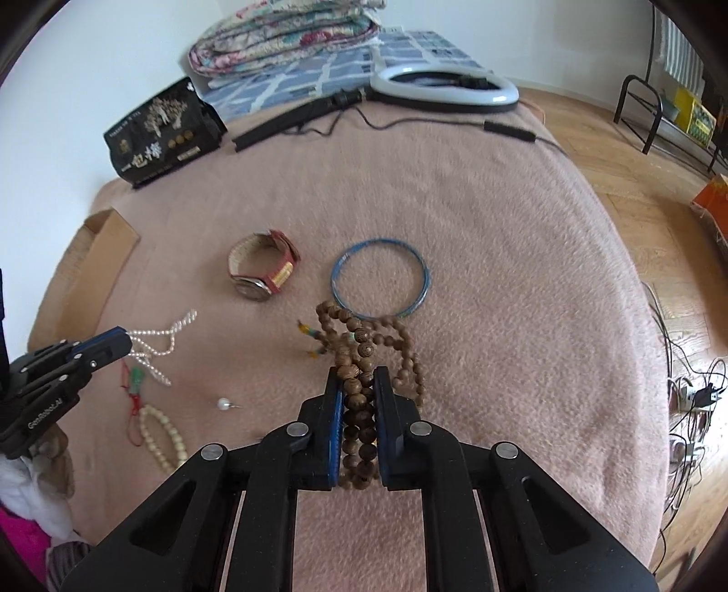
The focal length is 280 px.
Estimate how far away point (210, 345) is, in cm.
19.9
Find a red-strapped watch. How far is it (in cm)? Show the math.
Location: (256, 288)
Edges: (234, 284), (292, 243)
Apparent span = sqrt((292 - 234)^2 + (284 - 243)^2) = 71 px
Actual span ≈ 5.5 cm
Depth = focal length * actual span / apparent span = 280 * 5.5 / 71 = 21.7 cm
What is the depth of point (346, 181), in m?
0.26
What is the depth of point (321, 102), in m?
0.34
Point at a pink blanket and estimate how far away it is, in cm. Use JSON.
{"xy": [537, 344], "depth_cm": 15.6}
